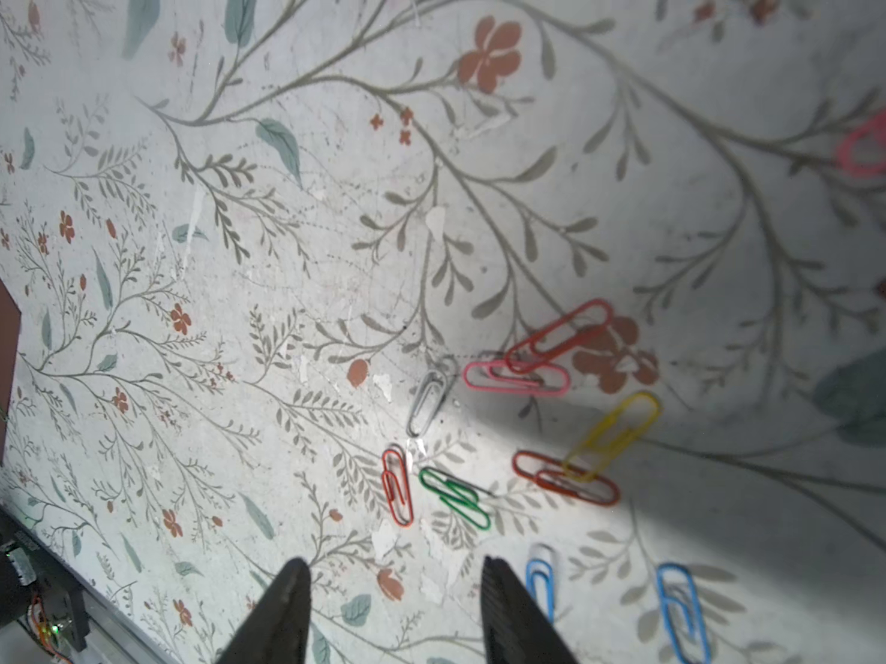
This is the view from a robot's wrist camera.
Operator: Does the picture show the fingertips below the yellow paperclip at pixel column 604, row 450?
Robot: Yes.
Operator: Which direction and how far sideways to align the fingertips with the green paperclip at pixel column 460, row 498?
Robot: Roughly 1.9 cm to the right for the green paperclip at pixel column 460, row 498.
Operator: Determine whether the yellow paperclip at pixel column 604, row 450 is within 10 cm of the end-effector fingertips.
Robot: Yes.
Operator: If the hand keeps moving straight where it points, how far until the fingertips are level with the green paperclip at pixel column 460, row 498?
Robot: Roughly 3.5 cm.
